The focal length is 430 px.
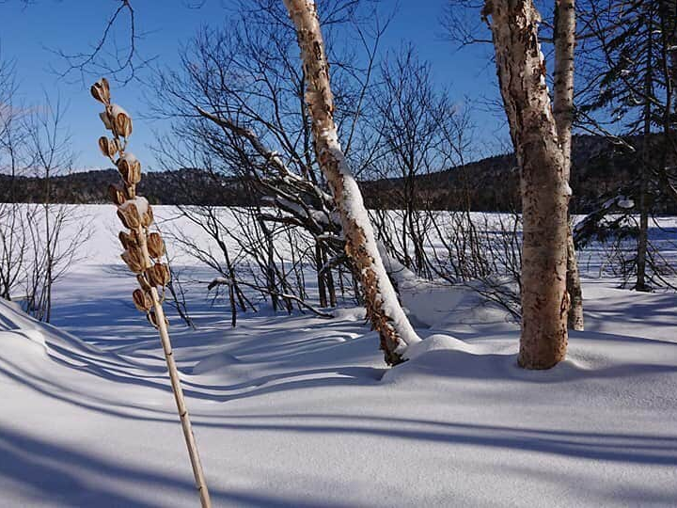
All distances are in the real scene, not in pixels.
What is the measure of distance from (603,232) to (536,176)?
8105 millimetres

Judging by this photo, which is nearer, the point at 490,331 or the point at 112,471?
the point at 112,471

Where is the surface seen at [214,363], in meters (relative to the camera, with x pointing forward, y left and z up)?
(3.46, 1.01, -0.90)

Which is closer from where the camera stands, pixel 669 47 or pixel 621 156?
pixel 669 47

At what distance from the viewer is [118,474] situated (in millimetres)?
1298

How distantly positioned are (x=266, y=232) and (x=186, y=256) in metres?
14.0

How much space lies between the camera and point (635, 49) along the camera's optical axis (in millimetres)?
5936

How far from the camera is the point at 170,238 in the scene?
11.2m

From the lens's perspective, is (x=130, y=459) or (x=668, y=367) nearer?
(x=130, y=459)

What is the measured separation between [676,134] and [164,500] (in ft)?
24.8

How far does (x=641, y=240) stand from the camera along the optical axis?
23.6 ft

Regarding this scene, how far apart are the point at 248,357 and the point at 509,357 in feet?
8.75

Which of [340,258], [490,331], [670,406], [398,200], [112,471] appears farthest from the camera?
[398,200]

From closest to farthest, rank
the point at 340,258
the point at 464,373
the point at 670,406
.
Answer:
the point at 670,406, the point at 464,373, the point at 340,258

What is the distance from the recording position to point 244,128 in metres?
6.06

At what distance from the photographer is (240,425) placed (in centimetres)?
175

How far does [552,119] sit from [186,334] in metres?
5.98

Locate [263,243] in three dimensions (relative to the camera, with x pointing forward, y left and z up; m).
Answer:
(9.28, 1.64, 0.23)

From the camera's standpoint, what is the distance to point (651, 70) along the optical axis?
15.5ft

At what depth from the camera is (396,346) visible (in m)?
2.52

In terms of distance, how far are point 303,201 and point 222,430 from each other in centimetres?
476

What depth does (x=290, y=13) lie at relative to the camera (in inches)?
100

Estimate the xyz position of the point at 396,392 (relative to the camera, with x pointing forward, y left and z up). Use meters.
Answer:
(1.93, -0.25, -0.62)
